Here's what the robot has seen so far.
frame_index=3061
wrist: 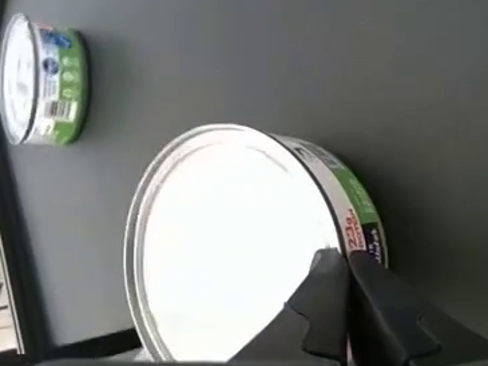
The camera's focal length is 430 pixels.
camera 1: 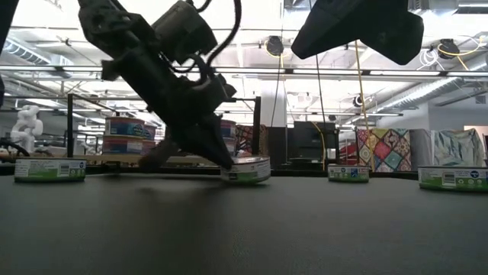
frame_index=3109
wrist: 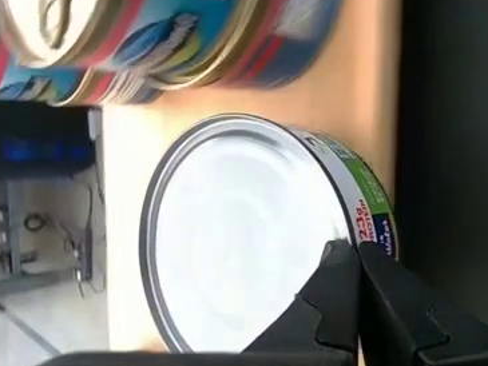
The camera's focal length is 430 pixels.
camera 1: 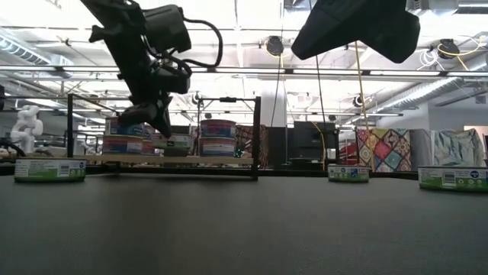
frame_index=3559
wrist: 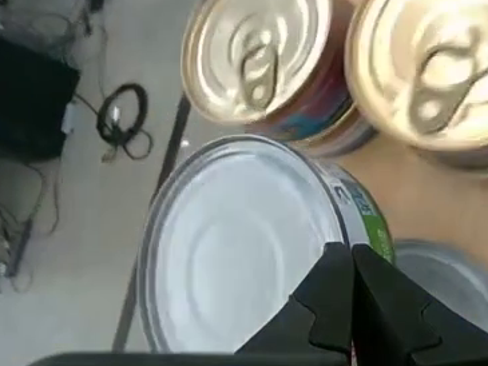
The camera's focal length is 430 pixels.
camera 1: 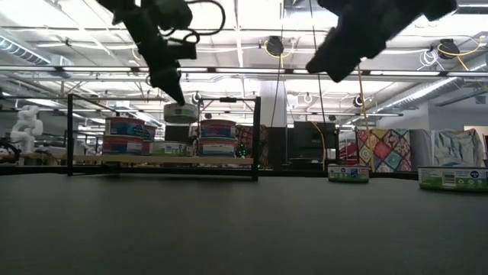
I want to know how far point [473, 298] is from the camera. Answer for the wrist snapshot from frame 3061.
about 10.3 cm
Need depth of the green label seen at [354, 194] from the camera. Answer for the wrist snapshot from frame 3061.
about 12.1 cm
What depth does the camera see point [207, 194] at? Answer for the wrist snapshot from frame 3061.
about 14.4 cm
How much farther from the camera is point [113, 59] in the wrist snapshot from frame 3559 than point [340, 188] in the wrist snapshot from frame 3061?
199.0 cm
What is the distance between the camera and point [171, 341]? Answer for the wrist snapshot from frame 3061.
about 15.5 cm
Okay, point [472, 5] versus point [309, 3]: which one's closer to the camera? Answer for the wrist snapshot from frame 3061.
point [472, 5]
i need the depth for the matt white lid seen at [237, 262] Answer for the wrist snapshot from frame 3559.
about 13.6 cm
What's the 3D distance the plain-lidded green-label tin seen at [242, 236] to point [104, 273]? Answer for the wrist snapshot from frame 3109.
about 232.8 cm
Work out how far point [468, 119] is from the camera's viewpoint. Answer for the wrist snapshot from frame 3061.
about 10.4 cm
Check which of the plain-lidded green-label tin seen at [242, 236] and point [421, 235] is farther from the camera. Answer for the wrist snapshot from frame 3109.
point [421, 235]
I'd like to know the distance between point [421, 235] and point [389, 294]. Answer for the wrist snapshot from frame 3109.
about 11.6 cm
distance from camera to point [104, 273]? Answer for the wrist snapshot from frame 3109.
about 231.6 cm
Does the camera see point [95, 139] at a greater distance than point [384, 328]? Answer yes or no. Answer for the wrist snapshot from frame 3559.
yes
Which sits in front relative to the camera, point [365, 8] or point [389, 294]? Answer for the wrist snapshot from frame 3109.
point [389, 294]
